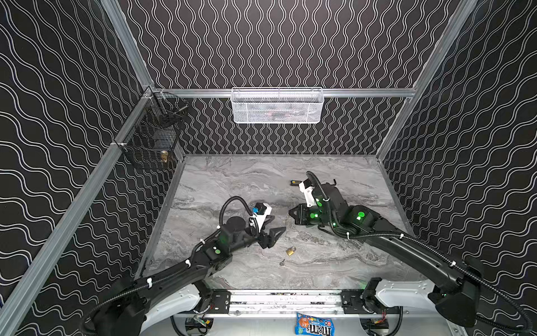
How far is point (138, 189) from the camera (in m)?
0.87
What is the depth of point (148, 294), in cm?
43.9
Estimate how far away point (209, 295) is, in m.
0.67
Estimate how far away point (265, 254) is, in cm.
86.9
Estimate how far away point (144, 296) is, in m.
0.43
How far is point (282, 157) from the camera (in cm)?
121.6
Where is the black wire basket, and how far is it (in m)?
(150, 136), 0.954 m
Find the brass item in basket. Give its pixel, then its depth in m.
(164, 153), 0.828 m
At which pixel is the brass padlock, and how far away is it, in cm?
(290, 251), 86.8 cm
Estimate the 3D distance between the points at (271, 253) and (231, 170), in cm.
50.5
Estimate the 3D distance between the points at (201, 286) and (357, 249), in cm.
62.9
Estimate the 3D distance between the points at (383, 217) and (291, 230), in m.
0.48
